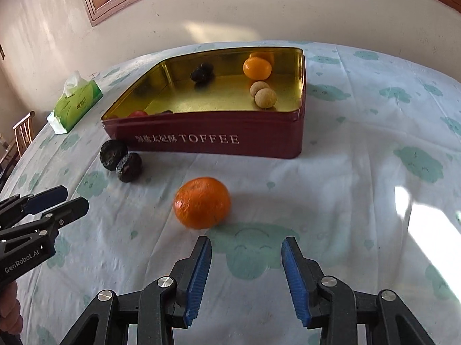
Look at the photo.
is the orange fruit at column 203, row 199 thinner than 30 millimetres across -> no
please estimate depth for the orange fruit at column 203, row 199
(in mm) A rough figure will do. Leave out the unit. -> 138
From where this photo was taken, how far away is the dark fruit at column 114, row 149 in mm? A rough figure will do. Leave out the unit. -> 205
